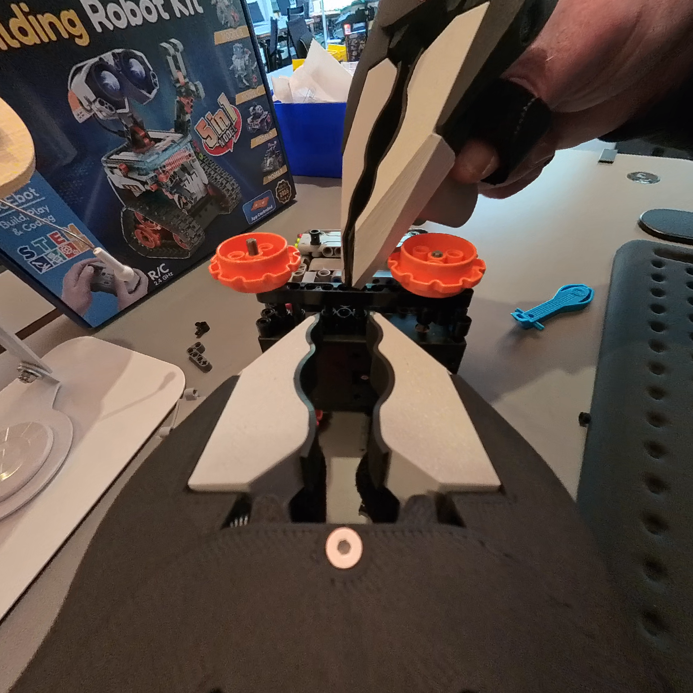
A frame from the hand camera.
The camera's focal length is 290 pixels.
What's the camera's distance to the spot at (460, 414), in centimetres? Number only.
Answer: 7.9
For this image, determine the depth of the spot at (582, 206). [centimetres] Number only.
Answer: 36.5
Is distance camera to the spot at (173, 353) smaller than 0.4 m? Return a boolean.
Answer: True
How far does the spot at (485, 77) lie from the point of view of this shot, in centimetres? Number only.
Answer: 9.5
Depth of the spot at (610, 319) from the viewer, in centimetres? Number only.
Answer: 24.1
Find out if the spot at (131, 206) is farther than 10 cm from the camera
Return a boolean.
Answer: True
